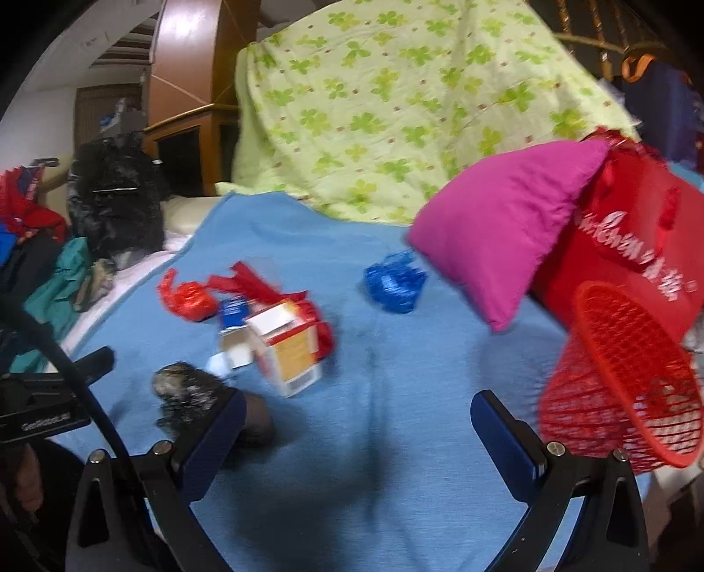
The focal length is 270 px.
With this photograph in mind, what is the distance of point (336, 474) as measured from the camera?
198mm

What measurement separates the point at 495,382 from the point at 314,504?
0.24m

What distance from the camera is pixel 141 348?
0.988ft

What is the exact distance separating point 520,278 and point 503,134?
1.769ft

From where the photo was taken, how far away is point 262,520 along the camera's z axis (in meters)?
0.16

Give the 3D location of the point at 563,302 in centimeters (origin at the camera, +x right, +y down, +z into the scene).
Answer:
(34.9, -1.4, 35.6)

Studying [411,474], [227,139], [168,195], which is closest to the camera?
[411,474]

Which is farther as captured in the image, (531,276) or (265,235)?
(265,235)

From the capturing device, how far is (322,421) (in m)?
0.24

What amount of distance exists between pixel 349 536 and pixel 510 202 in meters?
0.45

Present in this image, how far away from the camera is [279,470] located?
0.20m

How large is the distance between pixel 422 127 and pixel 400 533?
1.12m

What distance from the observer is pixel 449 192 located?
1.602 feet

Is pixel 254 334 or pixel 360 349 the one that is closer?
pixel 254 334

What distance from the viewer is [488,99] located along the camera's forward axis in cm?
54.4

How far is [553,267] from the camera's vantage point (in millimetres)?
379

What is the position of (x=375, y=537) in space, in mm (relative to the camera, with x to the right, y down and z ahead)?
(14, 175, 154)
